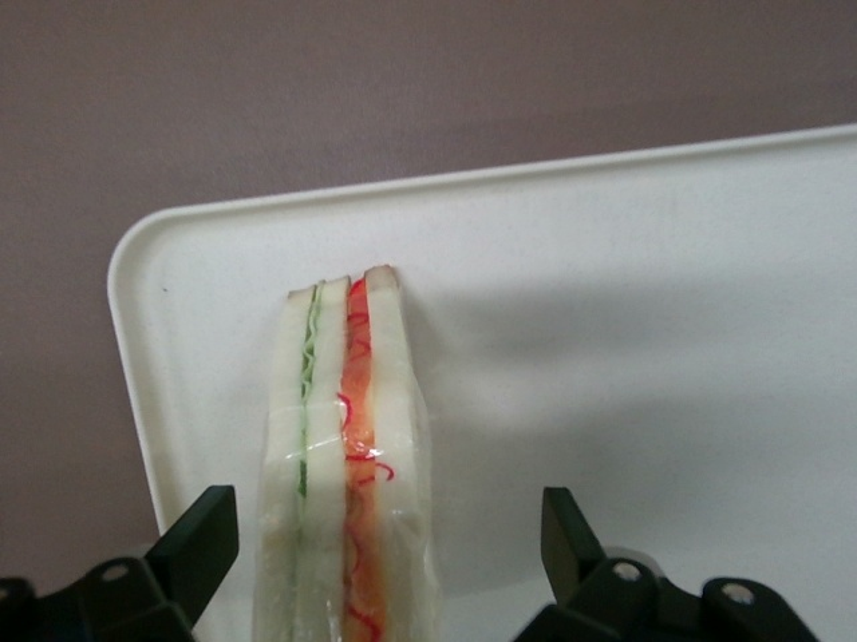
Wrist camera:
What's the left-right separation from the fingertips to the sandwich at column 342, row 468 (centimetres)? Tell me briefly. Best guess: 1.4 cm to the left.
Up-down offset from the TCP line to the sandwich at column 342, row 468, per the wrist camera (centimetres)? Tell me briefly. Approximately 1.3 cm up.
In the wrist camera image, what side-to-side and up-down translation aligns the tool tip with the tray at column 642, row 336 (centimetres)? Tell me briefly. About 10.0 cm to the right and 3.9 cm up.
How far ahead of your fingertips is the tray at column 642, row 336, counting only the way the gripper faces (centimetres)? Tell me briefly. Looks like 5.9 cm.
